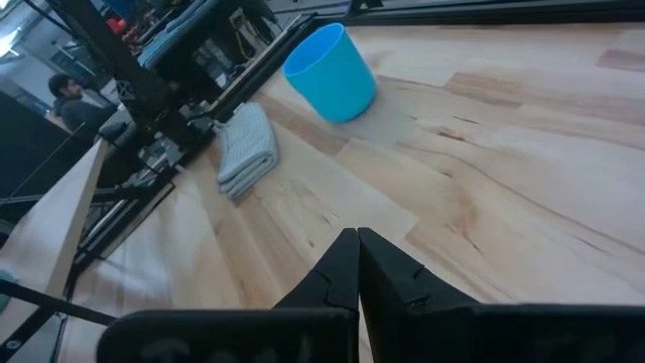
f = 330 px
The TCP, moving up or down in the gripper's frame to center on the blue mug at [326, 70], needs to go 2 in up.
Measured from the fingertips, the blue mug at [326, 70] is 11 in away.
